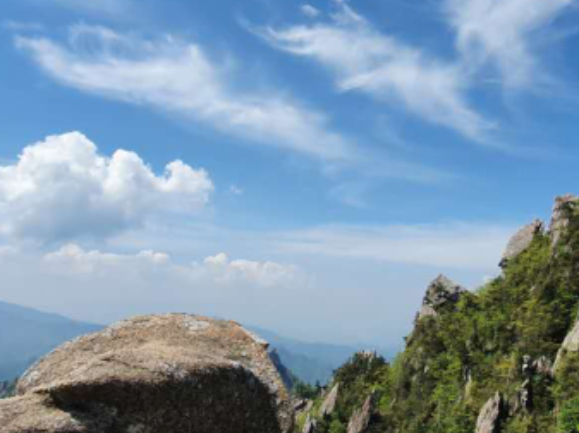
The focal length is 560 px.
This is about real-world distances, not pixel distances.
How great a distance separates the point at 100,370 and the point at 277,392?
303 cm

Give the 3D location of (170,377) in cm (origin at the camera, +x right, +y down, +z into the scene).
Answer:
(-166, 248, 912)

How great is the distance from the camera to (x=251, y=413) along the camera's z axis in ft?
32.6

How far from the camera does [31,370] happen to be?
32.2 ft

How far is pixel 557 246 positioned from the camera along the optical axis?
71005 mm

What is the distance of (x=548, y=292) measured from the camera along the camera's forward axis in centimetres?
6543

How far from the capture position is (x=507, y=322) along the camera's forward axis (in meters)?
69.2

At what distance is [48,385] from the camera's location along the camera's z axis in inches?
349

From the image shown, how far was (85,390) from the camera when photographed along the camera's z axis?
873 centimetres

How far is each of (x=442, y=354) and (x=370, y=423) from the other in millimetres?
13465

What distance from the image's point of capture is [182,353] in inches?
387

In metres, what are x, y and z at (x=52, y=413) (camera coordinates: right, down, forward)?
(-3.15, 2.79, 8.73)

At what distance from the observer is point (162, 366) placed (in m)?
9.18

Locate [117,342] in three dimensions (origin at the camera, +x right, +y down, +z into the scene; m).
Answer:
(-2.92, 2.33, 11.05)

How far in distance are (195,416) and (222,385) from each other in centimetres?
63
